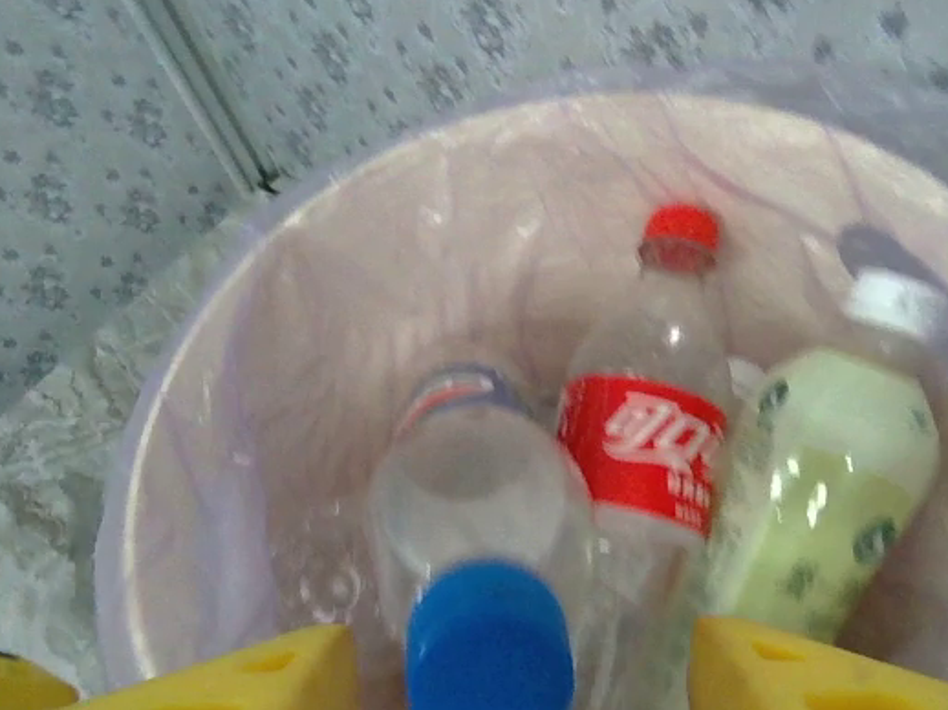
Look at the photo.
1. If the lens is focused on the blue-cap bottle at x=480, y=586, should I tell the photographer to turn the focus farther or nearer to sharpen the greenish bottle at x=835, y=478?
farther
2. If you stood in front of the camera facing into its lens, which hand would be on the side of the greenish bottle at x=835, y=478: left or right?
left
3. Suppose the blue-cap bottle at x=480, y=586 and the greenish bottle at x=835, y=478 swapped positions. From the camera's view, which side of the blue-cap bottle at x=480, y=586 would the greenish bottle at x=835, y=478 sit on, left or right?
left
4. With one ping from a sonar on the camera, would it pick up the echo off the blue-cap bottle at x=480, y=586 before the one off the greenish bottle at x=835, y=478?
yes
